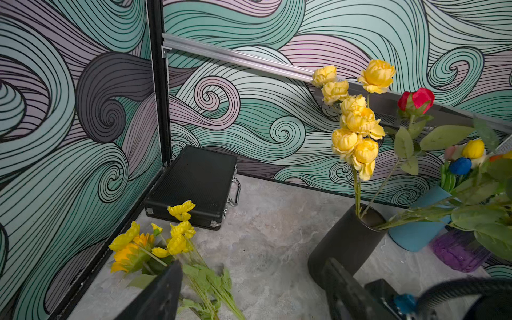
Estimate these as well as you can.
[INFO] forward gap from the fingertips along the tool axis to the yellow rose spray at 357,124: 22.9 cm
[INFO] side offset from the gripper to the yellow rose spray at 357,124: 17.4 cm to the right
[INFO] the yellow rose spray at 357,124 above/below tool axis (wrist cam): 0.7 cm up
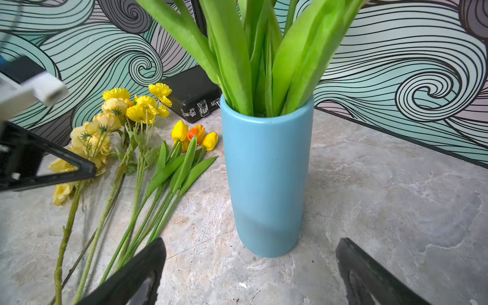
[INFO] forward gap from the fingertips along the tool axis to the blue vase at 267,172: 5.9 cm
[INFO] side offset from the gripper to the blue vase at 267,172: 1.5 cm to the right
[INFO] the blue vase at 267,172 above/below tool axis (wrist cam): 0.9 cm up
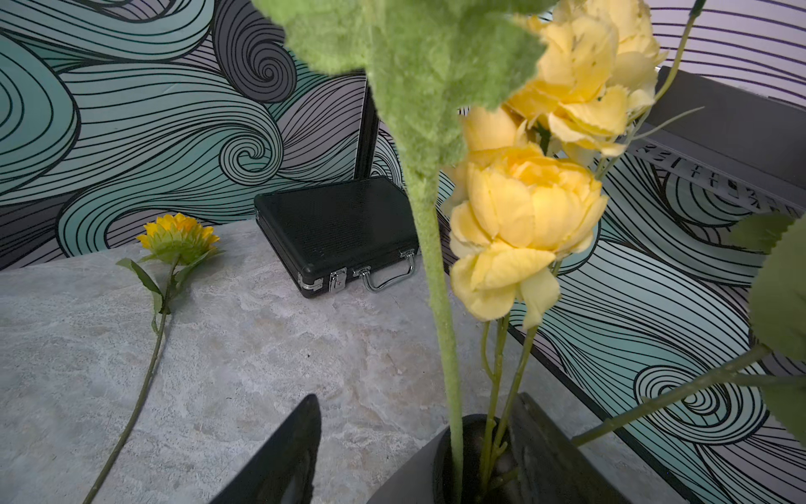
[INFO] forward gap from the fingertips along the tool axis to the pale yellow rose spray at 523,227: 2.8 cm
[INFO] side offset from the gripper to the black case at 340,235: 12.6 cm to the left
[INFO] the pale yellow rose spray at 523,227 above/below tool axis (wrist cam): 5.1 cm up
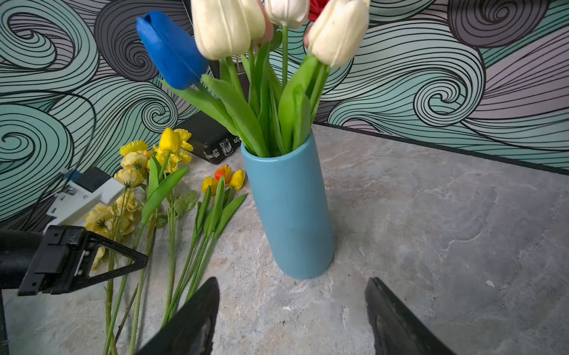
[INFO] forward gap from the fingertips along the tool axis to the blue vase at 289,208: 11.3 cm
